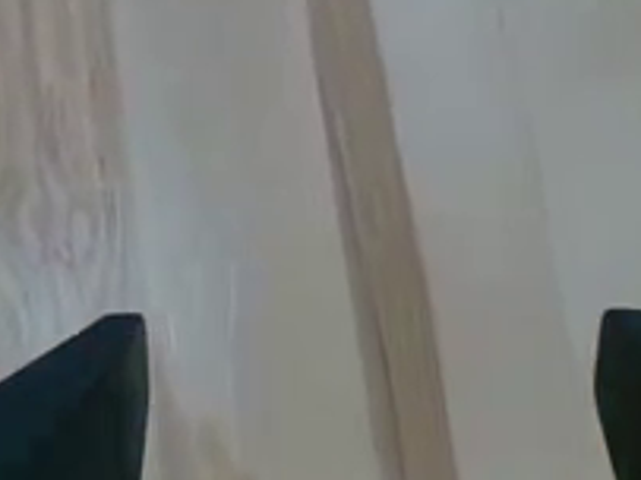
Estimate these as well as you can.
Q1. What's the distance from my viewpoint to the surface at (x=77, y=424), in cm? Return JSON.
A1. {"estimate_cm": 8.1}

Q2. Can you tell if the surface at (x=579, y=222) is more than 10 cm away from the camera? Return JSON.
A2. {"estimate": true}

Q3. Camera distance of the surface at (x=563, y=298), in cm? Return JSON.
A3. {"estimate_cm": 22.0}

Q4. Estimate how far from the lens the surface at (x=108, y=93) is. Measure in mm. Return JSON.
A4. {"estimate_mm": 230}

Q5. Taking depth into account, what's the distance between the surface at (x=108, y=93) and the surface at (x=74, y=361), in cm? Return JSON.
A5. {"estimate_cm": 14.7}

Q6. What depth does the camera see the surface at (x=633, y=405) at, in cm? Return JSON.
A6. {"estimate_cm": 9.8}

